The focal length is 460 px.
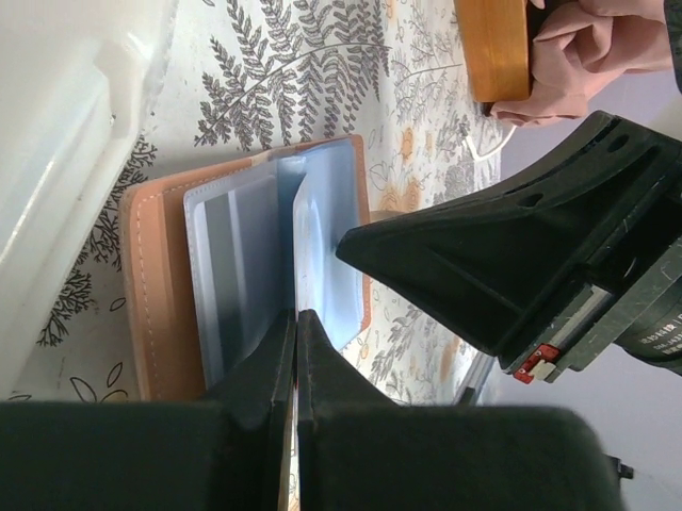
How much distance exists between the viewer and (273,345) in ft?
0.352

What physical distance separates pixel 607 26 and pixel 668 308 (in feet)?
0.993

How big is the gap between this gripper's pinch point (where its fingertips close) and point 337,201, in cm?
7.3

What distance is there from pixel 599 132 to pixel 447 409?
0.185 metres

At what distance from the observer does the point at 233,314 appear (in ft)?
0.432

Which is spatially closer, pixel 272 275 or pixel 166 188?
pixel 166 188

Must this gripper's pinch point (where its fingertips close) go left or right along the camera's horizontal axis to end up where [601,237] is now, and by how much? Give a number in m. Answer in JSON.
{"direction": "right", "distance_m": 0.106}

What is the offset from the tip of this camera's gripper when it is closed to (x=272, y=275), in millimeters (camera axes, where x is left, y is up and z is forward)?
(10, 14, 8)

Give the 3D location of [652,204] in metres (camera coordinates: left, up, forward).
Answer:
(-0.106, 0.017, 0.164)

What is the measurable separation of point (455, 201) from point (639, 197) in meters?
0.066

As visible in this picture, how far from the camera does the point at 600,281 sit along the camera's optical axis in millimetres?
172

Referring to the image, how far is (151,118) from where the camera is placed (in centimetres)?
12.2

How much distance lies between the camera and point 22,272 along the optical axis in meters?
0.061

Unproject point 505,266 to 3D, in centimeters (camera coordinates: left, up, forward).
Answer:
(-6.5, -0.4, 18.6)

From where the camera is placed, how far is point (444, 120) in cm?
36.3

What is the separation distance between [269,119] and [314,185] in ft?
0.105

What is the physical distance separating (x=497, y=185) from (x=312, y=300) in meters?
0.095

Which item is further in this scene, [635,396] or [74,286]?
[635,396]

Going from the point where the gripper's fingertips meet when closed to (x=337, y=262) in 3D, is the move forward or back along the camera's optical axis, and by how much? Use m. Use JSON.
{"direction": "forward", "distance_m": 0.060}

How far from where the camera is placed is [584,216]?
17.3 cm

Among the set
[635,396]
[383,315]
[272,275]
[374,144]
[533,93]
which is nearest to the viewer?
[272,275]

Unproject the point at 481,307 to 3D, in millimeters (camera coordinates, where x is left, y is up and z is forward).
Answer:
(-58, -21, 194)

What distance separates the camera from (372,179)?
25.5 centimetres

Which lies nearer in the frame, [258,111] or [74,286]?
[74,286]

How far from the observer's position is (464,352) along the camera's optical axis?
521mm

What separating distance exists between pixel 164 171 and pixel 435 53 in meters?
0.261

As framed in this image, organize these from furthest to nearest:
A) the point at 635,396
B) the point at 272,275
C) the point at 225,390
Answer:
the point at 635,396
the point at 272,275
the point at 225,390
